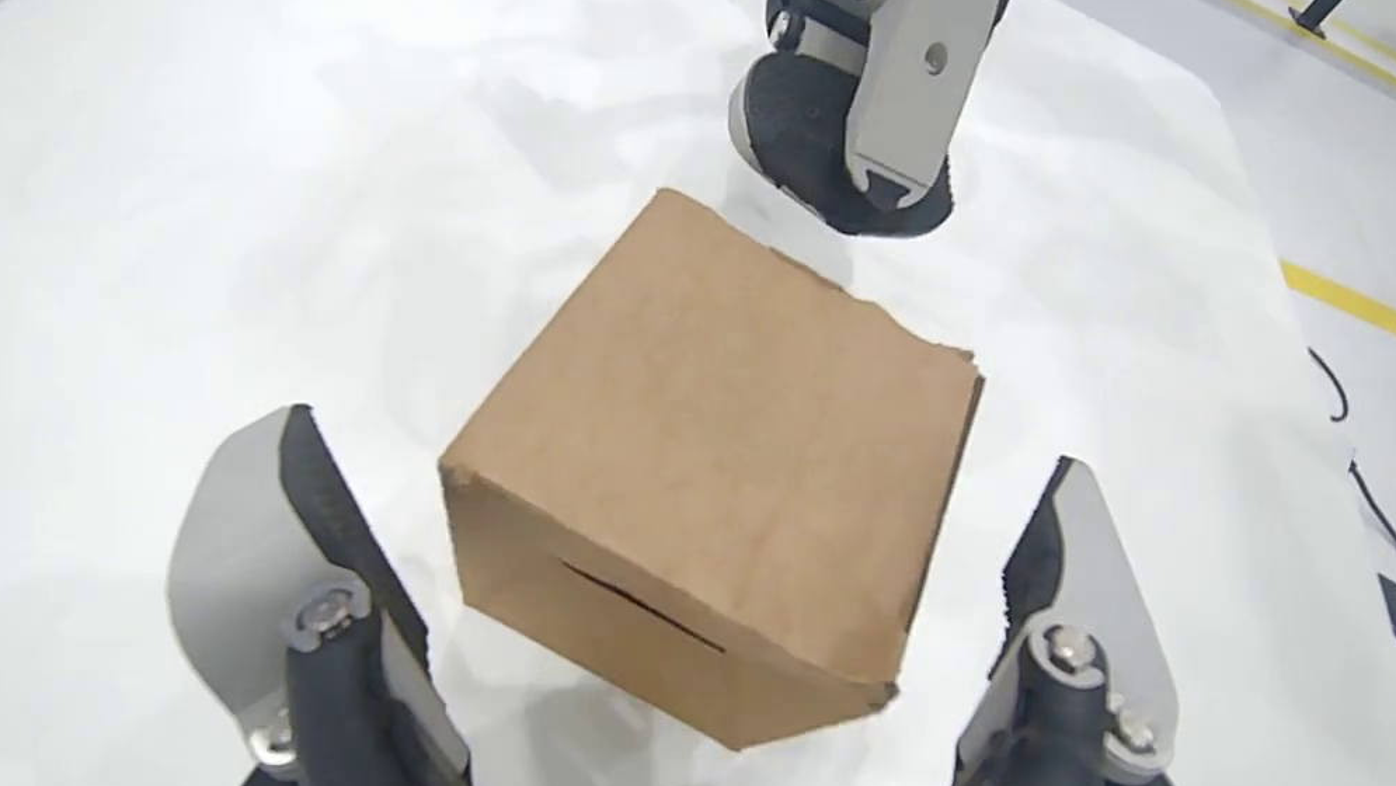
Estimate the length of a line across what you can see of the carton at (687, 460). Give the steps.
Real size ≈ 8.0 cm
Edges: (514, 365), (920, 590)
Size in pixels = √((920 − 514)² + (590 − 365)²) = 464 px
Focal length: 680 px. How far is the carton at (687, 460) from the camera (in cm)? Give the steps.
Depth = focal length × real size ÷ size in pixels = 680 × 8.0 ÷ 464 = 11.7 cm
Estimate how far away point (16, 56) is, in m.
0.21
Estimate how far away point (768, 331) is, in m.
0.13
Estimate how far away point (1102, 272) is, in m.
0.32
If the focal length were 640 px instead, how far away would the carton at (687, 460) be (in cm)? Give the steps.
Depth = focal length × real size ÷ size in pixels = 640 × 8.0 ÷ 464 = 11.0 cm
